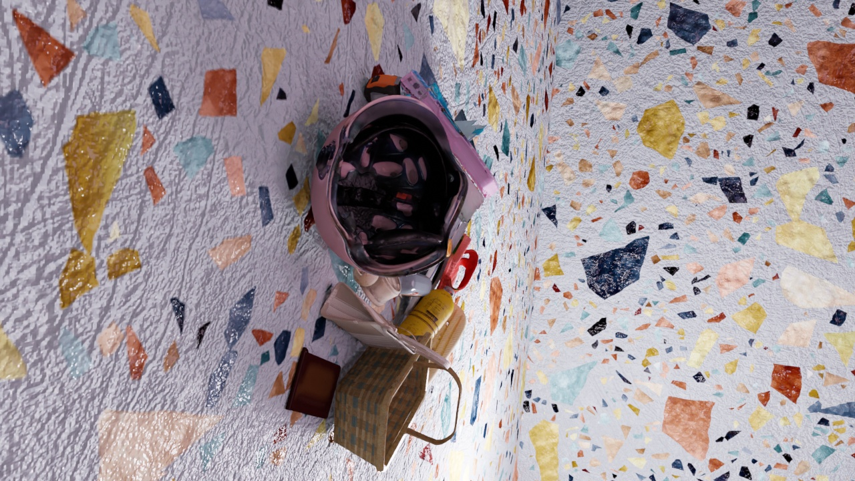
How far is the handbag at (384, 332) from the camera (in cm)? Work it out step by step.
Opposite edges: (334, 286), (446, 368)
Real span across the line of sight: about 22.5 cm
Span in pixels = sqrt((446 - 334)^2 + (368 - 286)^2) = 139 px
Focal length: about 610 px
Distance from the camera = focal length * real span / span in pixels = 610 * 22.5 / 139 = 98.7 cm
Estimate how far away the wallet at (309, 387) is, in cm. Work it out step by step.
Opposite edges: (321, 357), (305, 414)
Real span across the line of sight: about 9.0 cm
Span in pixels = sqrt((321 - 305)^2 + (414 - 357)^2) = 59 px
Distance from the camera = focal length * real span / span in pixels = 610 * 9.0 / 59 = 93.1 cm
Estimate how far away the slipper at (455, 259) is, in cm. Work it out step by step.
Opposite edges: (466, 234), (439, 288)
Real span across the line of sight: about 13.1 cm
Span in pixels = sqrt((466 - 439)^2 + (288 - 234)^2) = 60 px
Distance from the camera = focal length * real span / span in pixels = 610 * 13.1 / 60 = 133.2 cm
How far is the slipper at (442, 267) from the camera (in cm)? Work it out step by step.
Opposite edges: (469, 233), (398, 305)
Real span across the line of sight: about 21.9 cm
Span in pixels = sqrt((469 - 398)^2 + (305 - 233)^2) = 101 px
Distance from the camera = focal length * real span / span in pixels = 610 * 21.9 / 101 = 132.3 cm
